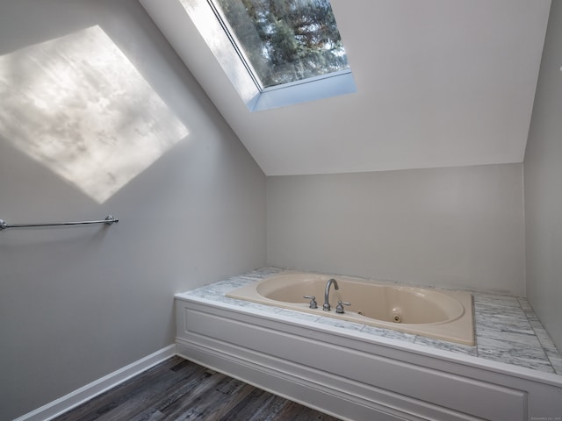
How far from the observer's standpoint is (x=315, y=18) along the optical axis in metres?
2.07

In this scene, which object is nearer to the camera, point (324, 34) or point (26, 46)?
point (26, 46)

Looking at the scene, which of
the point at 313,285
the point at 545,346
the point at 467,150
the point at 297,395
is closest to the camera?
the point at 545,346

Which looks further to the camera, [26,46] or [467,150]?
[467,150]

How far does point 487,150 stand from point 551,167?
2.47ft

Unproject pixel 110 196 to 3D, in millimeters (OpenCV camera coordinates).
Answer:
(-1043, -83, 1917)

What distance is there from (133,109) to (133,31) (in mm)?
528

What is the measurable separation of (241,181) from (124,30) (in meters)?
1.47

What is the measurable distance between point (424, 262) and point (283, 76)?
189 centimetres

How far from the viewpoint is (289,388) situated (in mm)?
1864

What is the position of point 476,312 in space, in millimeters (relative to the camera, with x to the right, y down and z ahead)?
(1236, 647, 1986)

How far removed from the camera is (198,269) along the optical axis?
255 cm

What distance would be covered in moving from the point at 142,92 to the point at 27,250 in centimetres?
118

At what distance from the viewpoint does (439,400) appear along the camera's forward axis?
1441 mm

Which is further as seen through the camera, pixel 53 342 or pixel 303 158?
pixel 303 158

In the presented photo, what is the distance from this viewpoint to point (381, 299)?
255cm

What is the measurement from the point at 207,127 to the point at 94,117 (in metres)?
0.93

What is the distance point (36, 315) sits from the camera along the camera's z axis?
1596 mm

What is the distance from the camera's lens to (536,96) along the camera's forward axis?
180 cm

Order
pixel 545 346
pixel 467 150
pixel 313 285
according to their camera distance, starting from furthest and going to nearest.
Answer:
1. pixel 313 285
2. pixel 467 150
3. pixel 545 346

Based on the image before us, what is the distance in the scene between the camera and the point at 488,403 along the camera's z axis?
52.9 inches

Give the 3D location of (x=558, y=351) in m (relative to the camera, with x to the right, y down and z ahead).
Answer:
(1.28, 0.65, 1.44)

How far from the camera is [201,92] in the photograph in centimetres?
257
